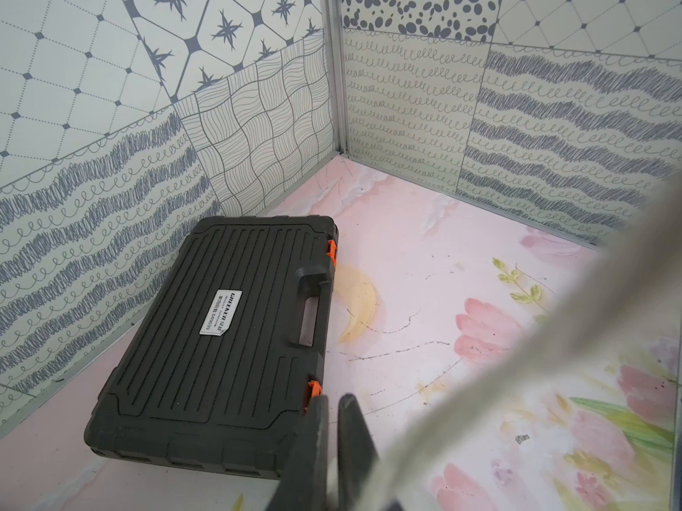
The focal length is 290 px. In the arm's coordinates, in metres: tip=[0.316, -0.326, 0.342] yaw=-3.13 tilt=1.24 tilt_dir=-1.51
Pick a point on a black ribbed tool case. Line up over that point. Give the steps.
Black ribbed tool case: pixel (203, 398)
Where the gripper would land: (375, 506)
Gap right in the picture: about -0.194 m
Gap up in the picture: about 0.089 m
Picture right, in the arm's axes = (cos(yaw), sin(yaw)) = (cos(-3.13), sin(-3.13)) = (-1.000, -0.012)
Picture up, in the arm's axes = (-sin(yaw), cos(yaw)) = (0.012, -1.000)
Move = gap right * picture right + gap up * picture up = -0.194 * (-1.000, -0.012) + 0.089 * (0.012, -1.000) = (0.195, -0.087) m
Target = tip + move = (0.316, -0.326) + (0.195, -0.087) = (0.511, -0.413) m
Distance to move = sqrt(0.195^2 + (-0.087)^2) = 0.214 m
Already lined up (within 0.02 m)? 0.214 >= 0.02, so no
